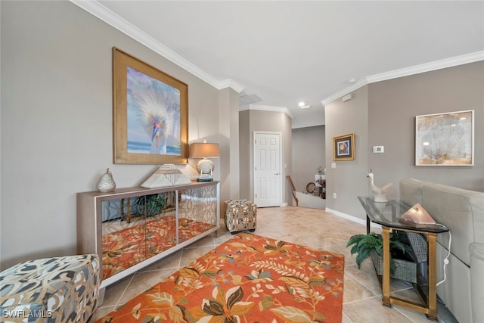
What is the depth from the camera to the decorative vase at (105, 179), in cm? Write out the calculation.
Opposite edges: (108, 168), (108, 192)
Real size across the view ≈ 22.0 cm
Apparent size = 192 - 168 = 24 px
Focal length ≈ 180 px
Depth = focal length × real size / apparent size = 180 × 22.0 / 24 = 165.0 cm
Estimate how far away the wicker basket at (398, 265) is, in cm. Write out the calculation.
Opposite edges: (372, 262), (416, 274)
Real size across the view ≈ 37.6 cm
Apparent size = √((416 - 372)² + (274 - 262)²) = 46 px
Depth = focal length × real size / apparent size = 180 × 37.6 / 46 = 147.1 cm
